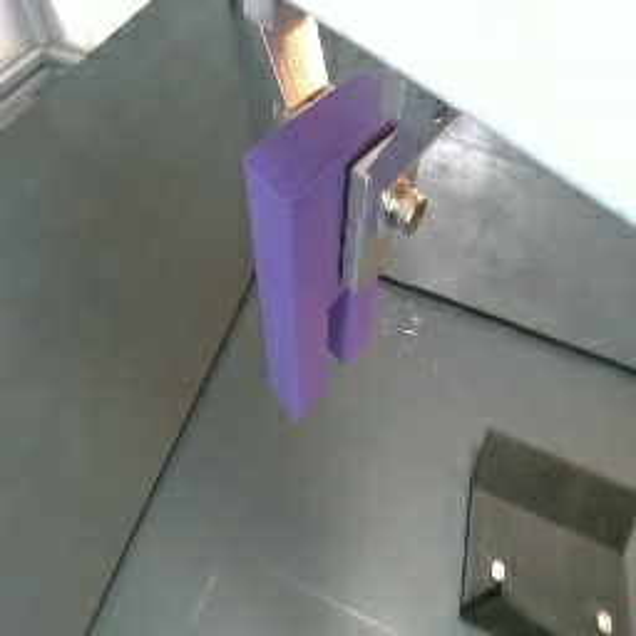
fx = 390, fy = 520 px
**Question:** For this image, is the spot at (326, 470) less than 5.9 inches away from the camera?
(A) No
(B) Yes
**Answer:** A

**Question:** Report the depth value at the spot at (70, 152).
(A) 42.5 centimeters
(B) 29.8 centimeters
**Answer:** B

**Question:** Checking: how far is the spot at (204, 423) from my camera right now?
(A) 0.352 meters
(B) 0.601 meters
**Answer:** A

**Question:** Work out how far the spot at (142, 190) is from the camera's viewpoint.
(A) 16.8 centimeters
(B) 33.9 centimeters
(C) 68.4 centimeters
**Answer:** B

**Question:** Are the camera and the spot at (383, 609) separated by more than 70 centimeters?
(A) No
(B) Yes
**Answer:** A

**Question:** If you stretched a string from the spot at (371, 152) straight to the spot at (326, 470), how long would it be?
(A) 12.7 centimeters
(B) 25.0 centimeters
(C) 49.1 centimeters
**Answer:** B

